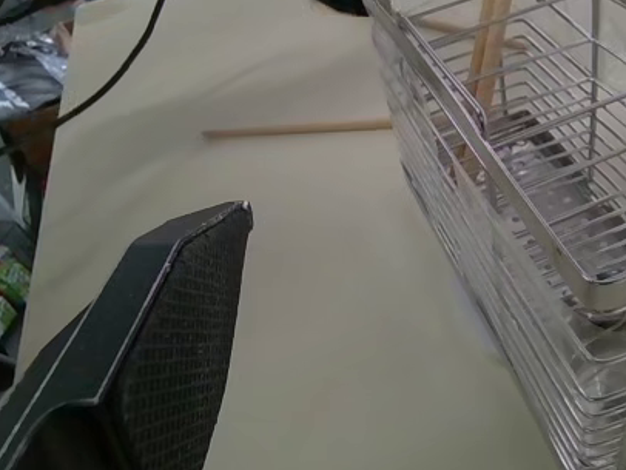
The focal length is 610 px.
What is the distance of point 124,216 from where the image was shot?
42.3 centimetres

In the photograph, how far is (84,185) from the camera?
46.0 centimetres

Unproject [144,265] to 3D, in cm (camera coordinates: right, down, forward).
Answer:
(-2.0, 0.4, 7.4)

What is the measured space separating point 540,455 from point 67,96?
0.482 metres

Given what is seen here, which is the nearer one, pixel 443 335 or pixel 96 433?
pixel 96 433

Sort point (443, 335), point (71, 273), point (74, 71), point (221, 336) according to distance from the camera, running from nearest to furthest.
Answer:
1. point (221, 336)
2. point (443, 335)
3. point (71, 273)
4. point (74, 71)

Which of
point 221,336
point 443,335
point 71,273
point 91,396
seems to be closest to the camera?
point 91,396

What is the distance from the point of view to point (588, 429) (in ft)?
0.599

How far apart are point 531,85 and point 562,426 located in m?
0.175

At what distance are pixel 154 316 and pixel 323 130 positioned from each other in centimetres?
36.3

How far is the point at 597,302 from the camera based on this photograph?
0.126m

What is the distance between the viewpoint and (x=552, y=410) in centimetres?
21.8

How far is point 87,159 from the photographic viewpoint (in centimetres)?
48.1

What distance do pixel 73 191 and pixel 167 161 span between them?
2.89 inches

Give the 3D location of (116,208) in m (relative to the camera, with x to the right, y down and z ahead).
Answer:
(-0.134, -0.019, 0.431)

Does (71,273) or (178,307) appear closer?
(178,307)

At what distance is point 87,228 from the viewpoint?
16.81 inches

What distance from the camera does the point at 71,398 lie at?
59 millimetres

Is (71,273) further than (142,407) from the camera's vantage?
Yes

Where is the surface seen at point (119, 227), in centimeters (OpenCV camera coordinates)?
(-12.7, -0.6, 41.8)

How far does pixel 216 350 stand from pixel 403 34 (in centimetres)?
17.2

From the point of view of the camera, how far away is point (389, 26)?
0.235 m
